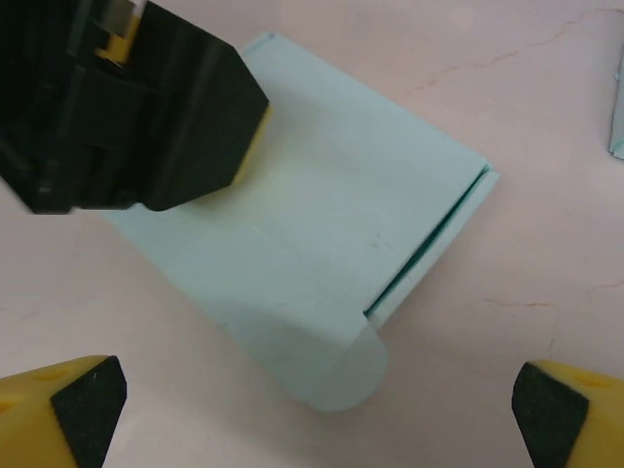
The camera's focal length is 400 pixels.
[INFO] farther-by the pale mint paper box at (325, 226) vs the spot at pixel (9, 125): 0.068 m
[INFO] Euclidean the pale mint paper box at (325, 226)–the spot at pixel (398, 358): 0.076 m
[INFO] greater camera distance (the spot at pixel (506, 120), the spot at pixel (254, 376)): The spot at pixel (506, 120)
[INFO] sensor-to-spot at pixel (302, 188) distance: 0.184 m
[INFO] 3D distance between the spot at pixel (150, 404) and the spot at pixel (506, 120): 0.261 m
[INFO] true distance the spot at pixel (9, 125) to the spot at pixel (227, 407): 0.143 m
